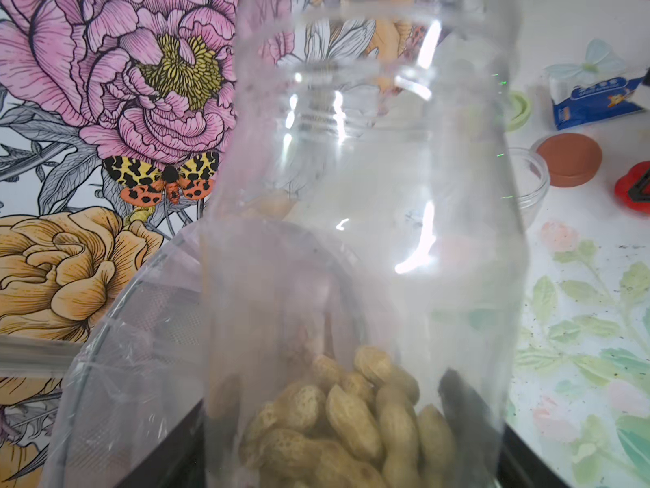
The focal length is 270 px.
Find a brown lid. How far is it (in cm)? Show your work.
Position in the image: (570, 153)
Edges: (562, 134), (583, 183)
Span in the image = sqrt((583 - 562)^2 + (183 - 134)^2) = 53 px
Actual span ≈ 8.3 cm
Depth = focal length * actual span / span in the image = 270 * 8.3 / 53 = 42.3 cm
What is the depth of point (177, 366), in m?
0.281
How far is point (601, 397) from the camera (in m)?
0.312
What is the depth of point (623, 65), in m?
0.460
